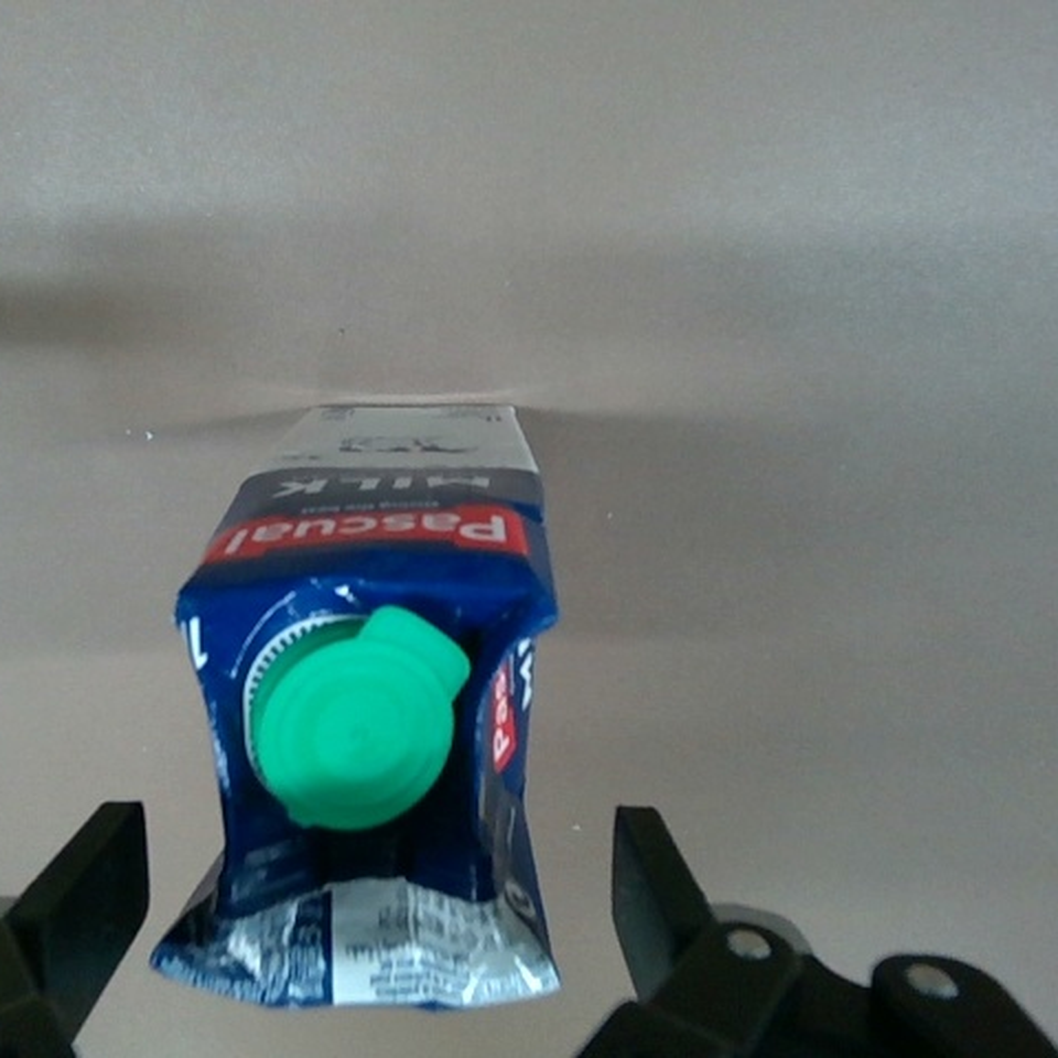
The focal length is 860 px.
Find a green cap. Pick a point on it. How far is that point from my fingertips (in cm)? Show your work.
Where the fingertips would meet: pixel (378, 861), depth: about 16.4 cm
Green cap: pixel (353, 704), depth: about 12.6 cm
Ahead = object depth - fingertip depth = 12.6 - 16.4 = -3.8 cm
Right of the fingertips: about -0.1 cm
Down from the fingertips: about -3.8 cm
Total distance = sqrt(ahead^2 + right^2 + down^2) = sqrt((-3.8)^2 + (-0.1)^2 + (-3.8)^2) = 5.4 cm
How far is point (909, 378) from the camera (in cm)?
30.6
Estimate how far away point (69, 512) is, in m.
0.322
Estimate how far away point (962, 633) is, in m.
0.337
